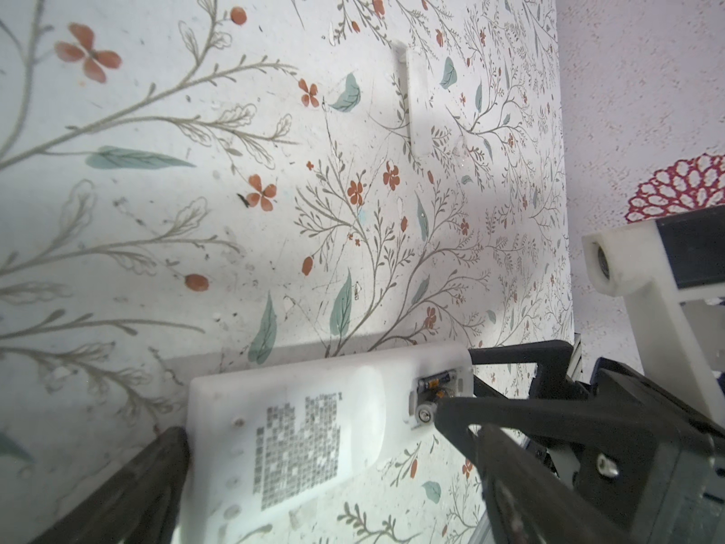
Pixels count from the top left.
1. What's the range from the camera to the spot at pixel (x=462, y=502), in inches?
The spot at pixel (x=462, y=502) appears at a camera distance of 10.1 inches.
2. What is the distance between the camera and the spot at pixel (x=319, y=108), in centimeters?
In camera coordinates, the spot at pixel (x=319, y=108) has a depth of 14.5 centimeters.
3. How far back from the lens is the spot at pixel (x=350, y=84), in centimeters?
Relative to the camera, the spot at pixel (x=350, y=84) sits at a depth of 16.2 centimeters.
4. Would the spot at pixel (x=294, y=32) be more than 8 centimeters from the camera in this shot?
Yep
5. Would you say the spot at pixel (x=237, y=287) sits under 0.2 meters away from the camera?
Yep
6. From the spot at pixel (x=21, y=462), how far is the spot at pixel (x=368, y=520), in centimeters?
Straight-line distance, the spot at pixel (x=21, y=462) to the spot at pixel (x=368, y=520): 15.6 centimeters.
